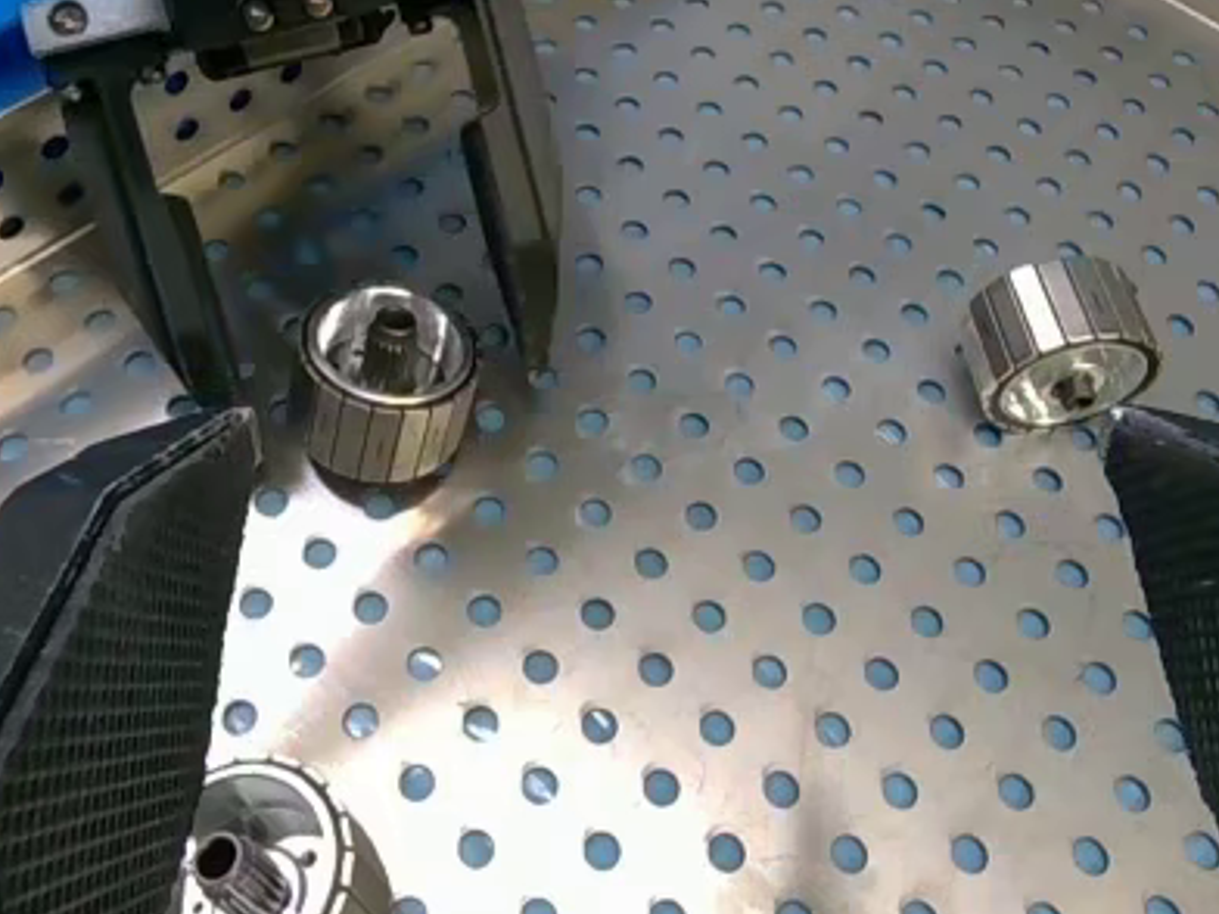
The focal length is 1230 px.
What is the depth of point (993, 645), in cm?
22.8
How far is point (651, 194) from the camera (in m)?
0.287
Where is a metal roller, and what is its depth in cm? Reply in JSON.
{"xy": [1058, 343], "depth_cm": 23.2}
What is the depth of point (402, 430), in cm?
22.5
